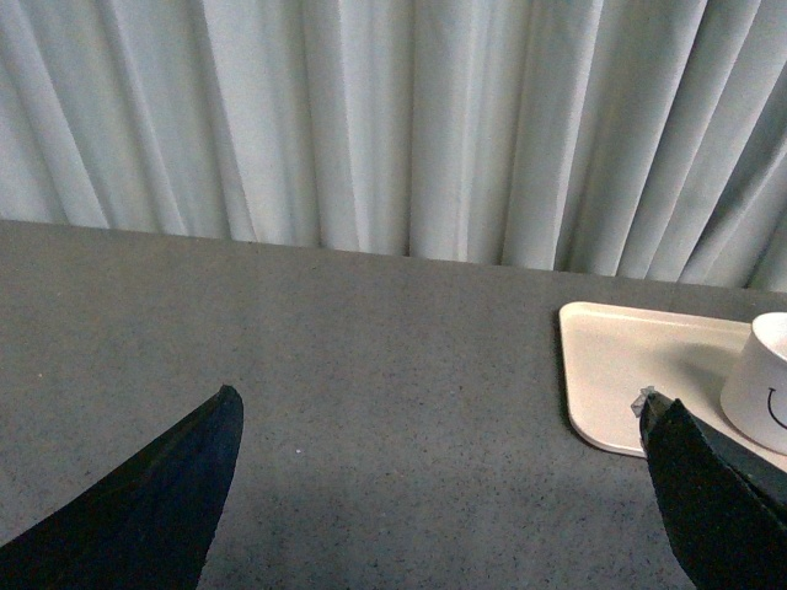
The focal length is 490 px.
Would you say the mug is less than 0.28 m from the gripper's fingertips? no
